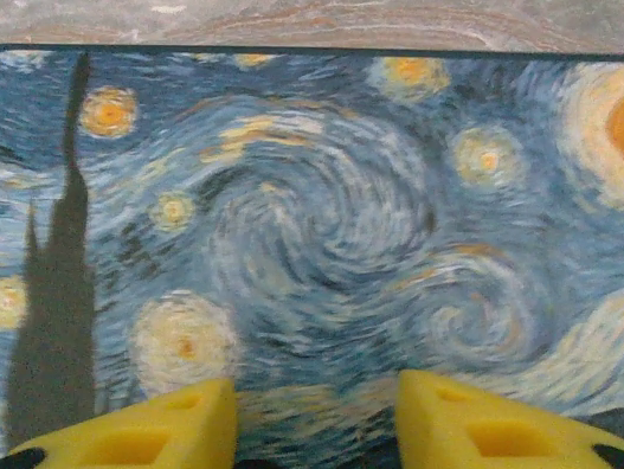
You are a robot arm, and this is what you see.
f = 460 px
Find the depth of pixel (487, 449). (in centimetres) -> 7.3 centimetres from the camera.
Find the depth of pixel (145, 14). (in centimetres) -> 18.6 centimetres from the camera.
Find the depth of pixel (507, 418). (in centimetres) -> 7.2 centimetres from the camera.
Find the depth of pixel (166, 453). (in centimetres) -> 6.6 centimetres from the camera.
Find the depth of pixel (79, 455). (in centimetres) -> 6.5 centimetres from the camera.
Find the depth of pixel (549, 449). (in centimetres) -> 6.5 centimetres from the camera.
